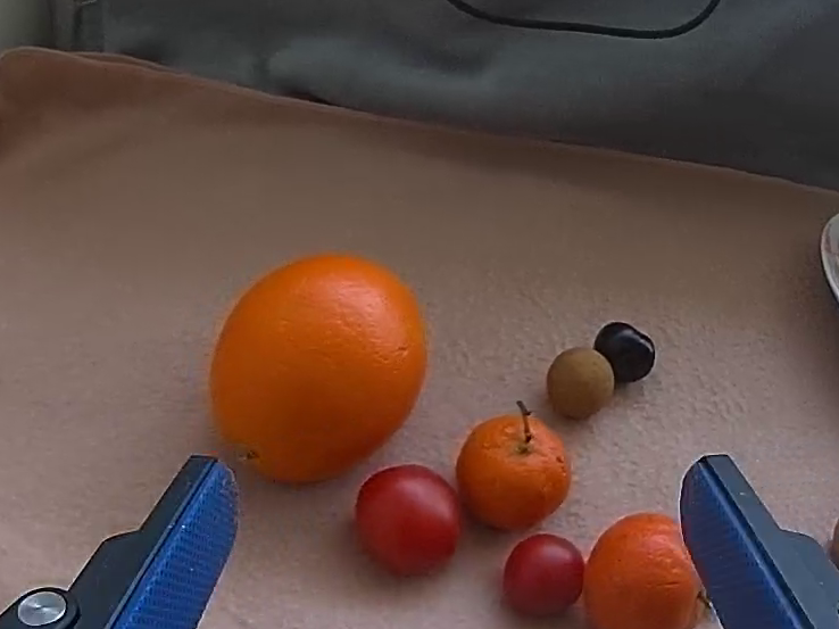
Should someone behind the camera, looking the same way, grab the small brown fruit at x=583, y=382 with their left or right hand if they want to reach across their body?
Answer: left
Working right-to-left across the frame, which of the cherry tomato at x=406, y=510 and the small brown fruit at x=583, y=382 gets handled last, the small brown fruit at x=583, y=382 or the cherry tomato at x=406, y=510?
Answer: the cherry tomato
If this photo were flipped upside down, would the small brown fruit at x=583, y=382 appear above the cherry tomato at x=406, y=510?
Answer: no
